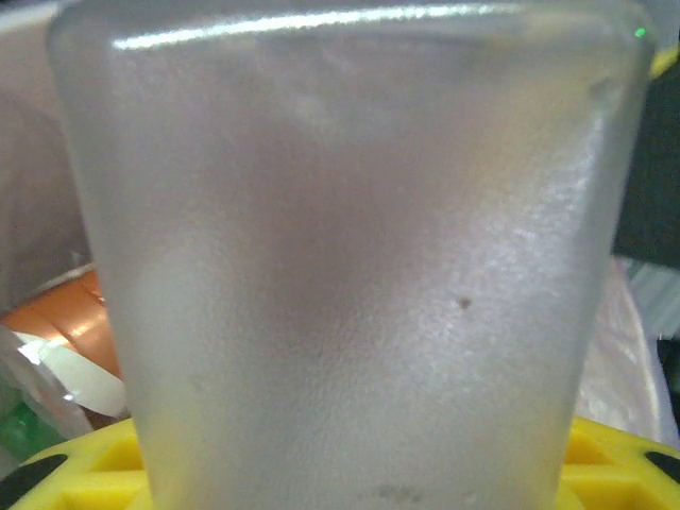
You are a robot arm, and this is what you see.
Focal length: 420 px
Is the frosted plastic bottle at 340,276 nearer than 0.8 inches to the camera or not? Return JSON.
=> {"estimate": false}
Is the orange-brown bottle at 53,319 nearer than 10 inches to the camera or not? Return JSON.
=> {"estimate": true}
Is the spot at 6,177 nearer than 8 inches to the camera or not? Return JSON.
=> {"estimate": true}
